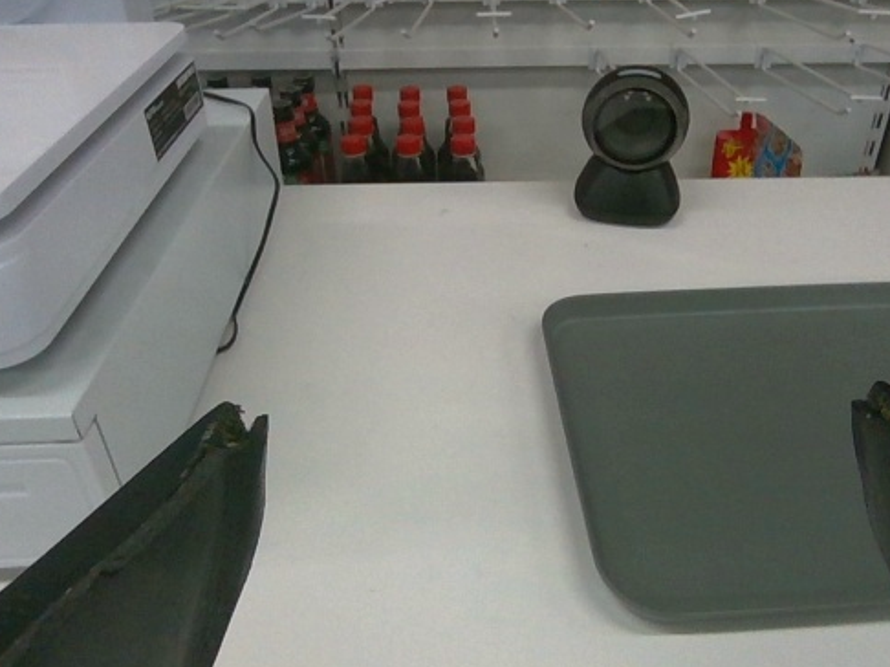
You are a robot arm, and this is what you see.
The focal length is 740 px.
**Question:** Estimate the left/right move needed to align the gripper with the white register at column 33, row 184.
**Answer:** Laterally, the white register at column 33, row 184 lies away from the gripper tips by 19.2 centimetres to the left.

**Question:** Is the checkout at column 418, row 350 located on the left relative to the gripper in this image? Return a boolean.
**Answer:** True

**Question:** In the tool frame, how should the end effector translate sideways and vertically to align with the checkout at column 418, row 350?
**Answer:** The alignment correction needed for the checkout at column 418, row 350 in the tool frame is 5.4 centimetres to the left and 24.7 centimetres down.

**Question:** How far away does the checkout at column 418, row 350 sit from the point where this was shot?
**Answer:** In camera coordinates, the checkout at column 418, row 350 has a depth of 50.9 centimetres.

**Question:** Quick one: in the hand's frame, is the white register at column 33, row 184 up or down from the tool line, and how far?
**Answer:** For the arm to point straight at the white register at column 33, row 184, its up/down shift in the gripper's frame is 5.9 centimetres down.

